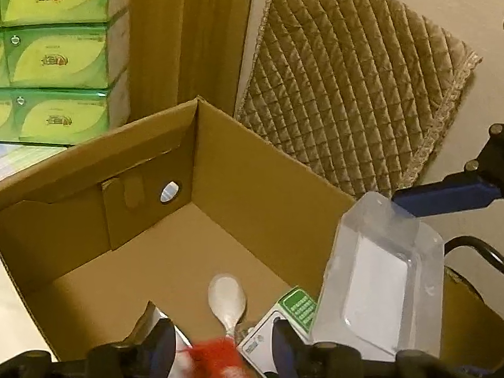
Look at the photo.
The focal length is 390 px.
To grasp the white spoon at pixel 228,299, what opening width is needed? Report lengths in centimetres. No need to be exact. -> About 3 centimetres, judging by the image.
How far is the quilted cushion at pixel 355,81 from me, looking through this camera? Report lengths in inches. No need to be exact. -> Around 24 inches.
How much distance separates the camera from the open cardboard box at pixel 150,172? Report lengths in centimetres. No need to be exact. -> The depth is 33 centimetres.
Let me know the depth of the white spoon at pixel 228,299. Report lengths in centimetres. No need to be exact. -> Close to 32 centimetres.
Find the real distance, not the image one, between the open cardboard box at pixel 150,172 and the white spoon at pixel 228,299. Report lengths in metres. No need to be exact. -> My estimate is 0.13 metres.
